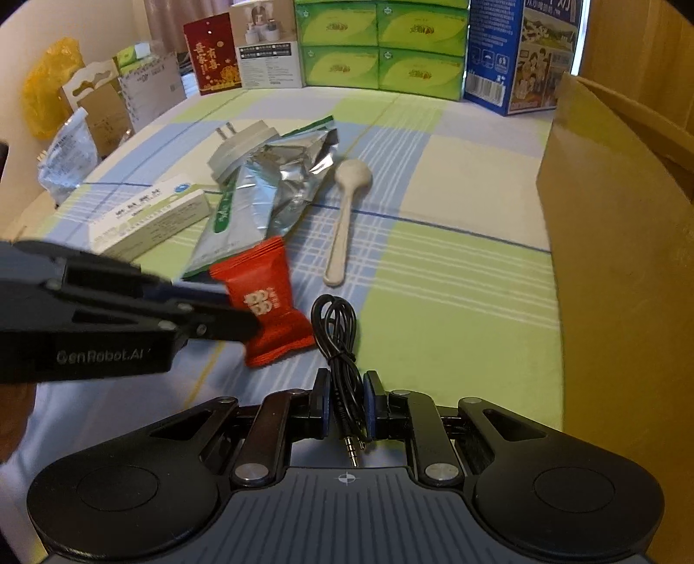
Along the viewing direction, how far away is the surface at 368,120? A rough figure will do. About 15 inches
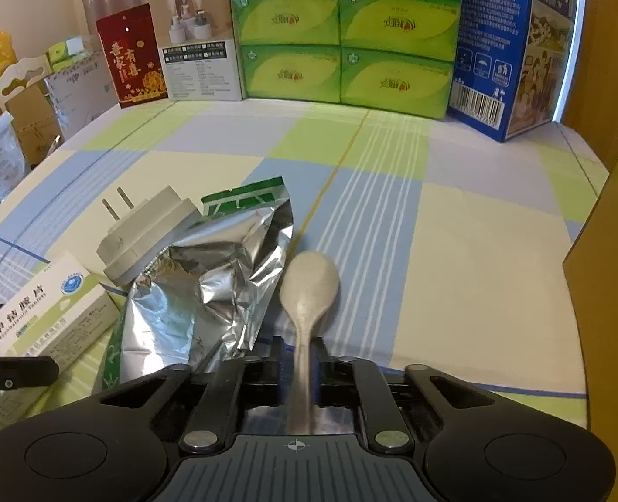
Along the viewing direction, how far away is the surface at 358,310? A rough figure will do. About 7 inches
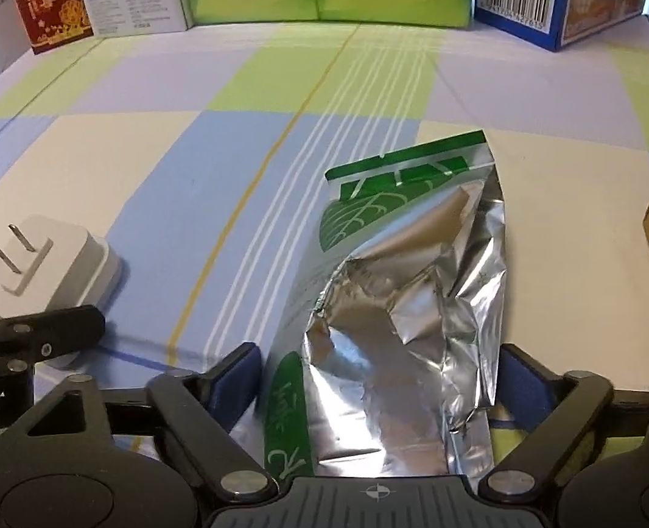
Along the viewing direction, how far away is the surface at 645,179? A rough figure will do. About 8 inches
